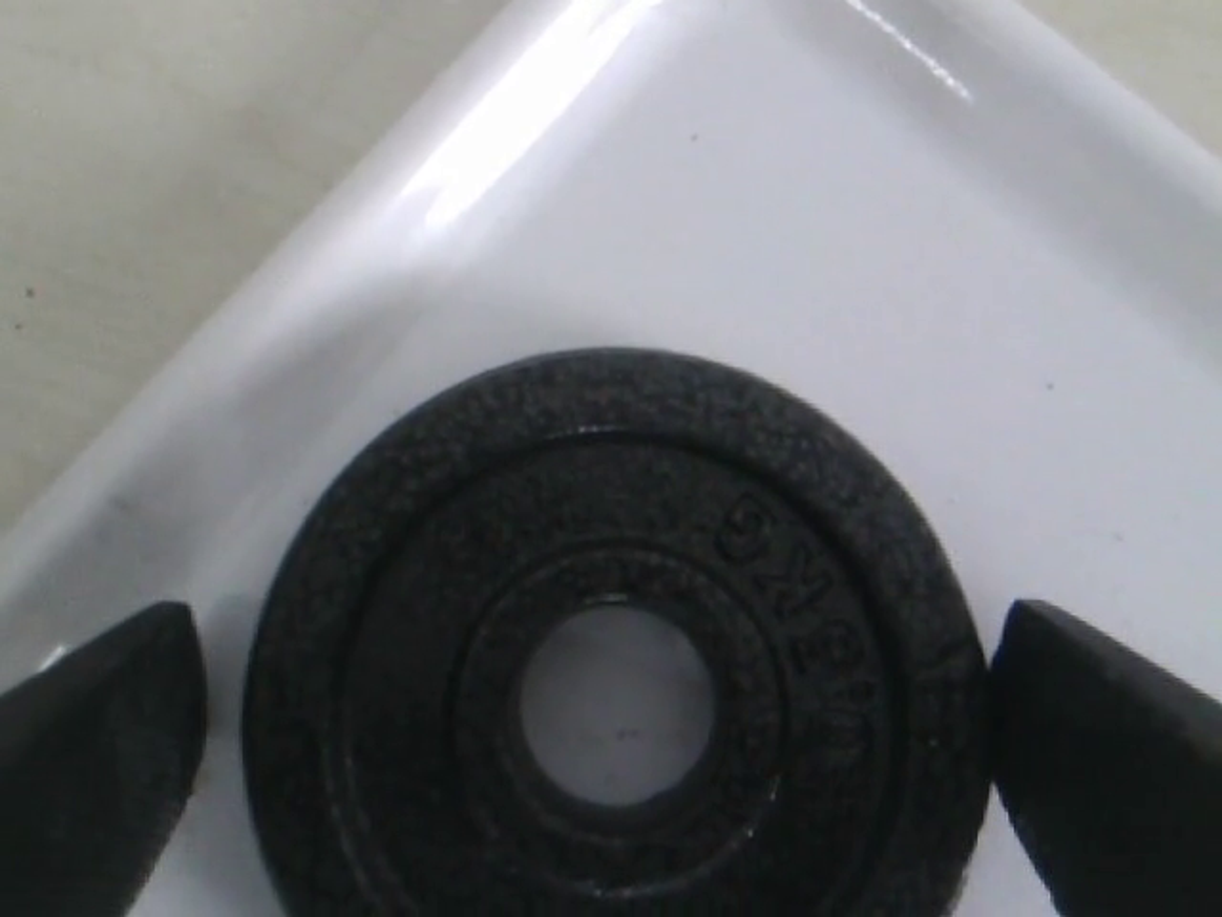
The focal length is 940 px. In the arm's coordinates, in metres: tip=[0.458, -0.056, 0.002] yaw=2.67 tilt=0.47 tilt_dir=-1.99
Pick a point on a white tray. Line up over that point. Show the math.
White tray: at (898, 209)
Going straight down, the gripper lands at: (602, 664)
Error right in the picture: about 0.042 m
Error up in the picture: about 0.064 m
Picture right, in the arm's axes = (cos(yaw), sin(yaw)) = (cos(2.67), sin(2.67)) = (-0.891, 0.454)
Picture up, in the arm's axes = (-sin(yaw), cos(yaw)) = (-0.454, -0.891)
Move = error right * picture right + error up * picture up = 0.042 * (-0.891, 0.454) + 0.064 * (-0.454, -0.891) = (-0.066, -0.038) m
Goal = tip + move = (0.458, -0.056) + (-0.066, -0.038) = (0.392, -0.094) m
Length of the move = sqrt((-0.066)^2 + (-0.038)^2) = 0.076 m
Lined up already (within 0.02 m)? 0.076 >= 0.02, so no
